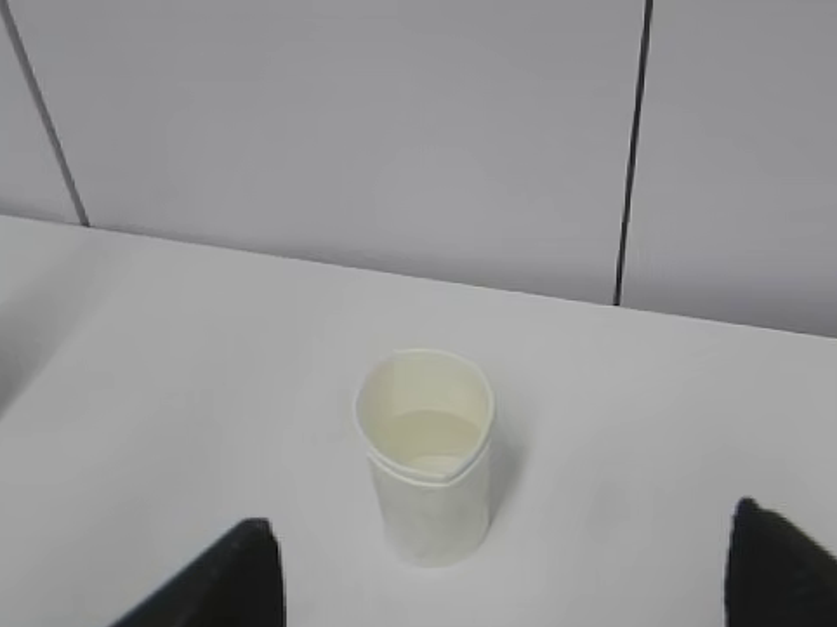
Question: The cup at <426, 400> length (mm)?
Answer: approx. 106 mm

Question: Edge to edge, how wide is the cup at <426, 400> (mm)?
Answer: approx. 52 mm

